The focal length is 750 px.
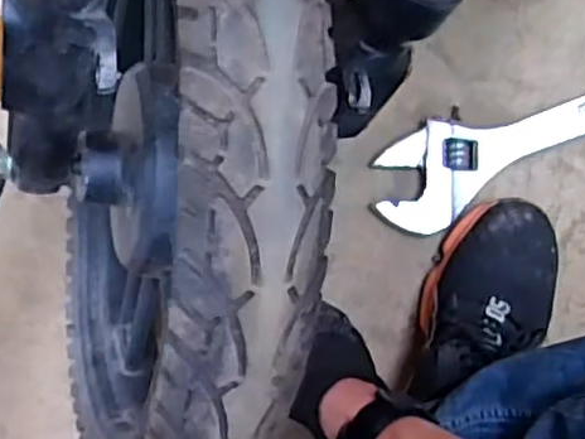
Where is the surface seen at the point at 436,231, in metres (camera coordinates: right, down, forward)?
(0.124, 0.010, 0.638)

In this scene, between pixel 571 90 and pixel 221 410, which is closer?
pixel 221 410

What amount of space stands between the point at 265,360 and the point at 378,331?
0.37 meters

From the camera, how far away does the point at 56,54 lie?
31.8 cm

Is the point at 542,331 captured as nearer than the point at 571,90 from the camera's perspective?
Yes

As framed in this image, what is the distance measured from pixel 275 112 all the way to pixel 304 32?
3.6 cm

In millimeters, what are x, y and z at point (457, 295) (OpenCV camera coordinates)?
(129, 60, 579)

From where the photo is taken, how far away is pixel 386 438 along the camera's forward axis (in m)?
0.42

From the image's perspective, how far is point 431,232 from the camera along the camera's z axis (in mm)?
631

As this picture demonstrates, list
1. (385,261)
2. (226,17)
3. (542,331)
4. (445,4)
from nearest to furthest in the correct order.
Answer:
1. (226,17)
2. (445,4)
3. (542,331)
4. (385,261)

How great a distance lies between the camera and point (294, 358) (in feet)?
1.00

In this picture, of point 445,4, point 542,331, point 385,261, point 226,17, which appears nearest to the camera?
point 226,17

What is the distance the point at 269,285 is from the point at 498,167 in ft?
1.35

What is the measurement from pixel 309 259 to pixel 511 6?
471mm

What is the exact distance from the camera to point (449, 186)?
635mm

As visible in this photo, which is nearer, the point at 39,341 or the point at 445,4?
the point at 445,4

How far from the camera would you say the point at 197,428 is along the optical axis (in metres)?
0.31

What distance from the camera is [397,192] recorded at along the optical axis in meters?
0.67

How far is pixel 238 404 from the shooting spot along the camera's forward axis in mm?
297

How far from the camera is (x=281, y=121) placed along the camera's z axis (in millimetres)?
276

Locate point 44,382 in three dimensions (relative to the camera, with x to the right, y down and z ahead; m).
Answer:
(-0.203, 0.135, 0.637)

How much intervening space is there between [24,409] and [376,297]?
305mm

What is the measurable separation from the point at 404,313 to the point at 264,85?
40.9 cm
